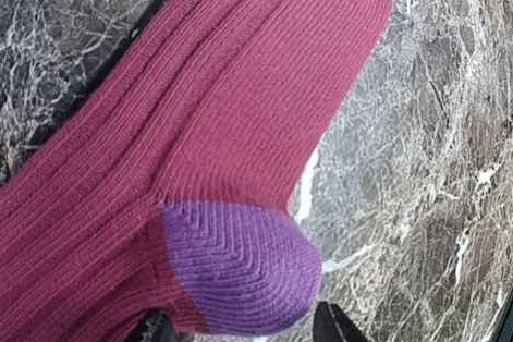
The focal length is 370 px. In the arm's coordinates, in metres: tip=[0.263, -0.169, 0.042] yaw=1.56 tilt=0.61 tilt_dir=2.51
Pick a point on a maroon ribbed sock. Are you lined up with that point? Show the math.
Maroon ribbed sock: pixel (223, 102)
Spot straight below the gripper: (244, 323)
Error right in the image ≈ 0.002 m
Error up in the image ≈ 0.062 m
Image right, in the arm's axes = (cos(yaw), sin(yaw)) = (cos(1.56), sin(1.56)) = (0.011, 1.000)
Image up, in the arm's axes = (-sin(yaw), cos(yaw)) = (-1.000, 0.011)
Move = error right × image right + error up × image up = 0.002 × (0.011, 1.000) + 0.062 × (-1.000, 0.011) = (-0.062, 0.003) m
Target = tip + move = (0.263, -0.169) + (-0.062, 0.003) = (0.201, -0.166) m
Length of the move = √((-0.062)² + 0.003²) = 0.062 m
Lined up (within 0.02 m)? 0.062 ≥ 0.02, so no
